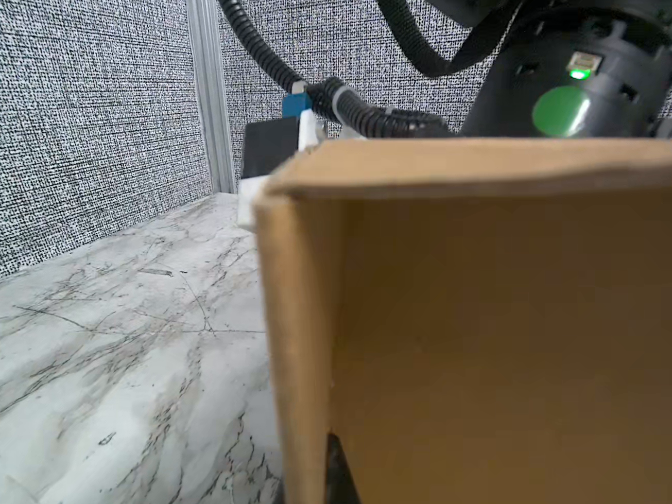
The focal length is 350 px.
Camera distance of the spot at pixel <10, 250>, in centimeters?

About 36.7 centimeters

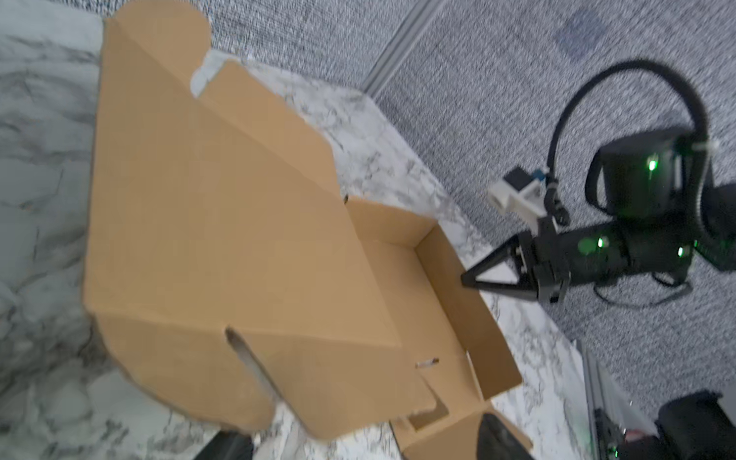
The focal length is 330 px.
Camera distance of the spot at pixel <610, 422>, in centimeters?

About 52.3 centimeters

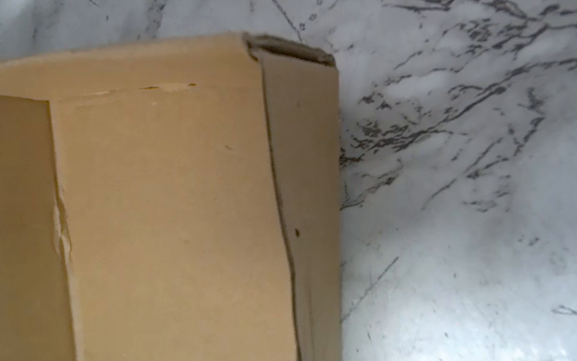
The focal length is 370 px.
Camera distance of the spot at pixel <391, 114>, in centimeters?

About 12.1 centimeters

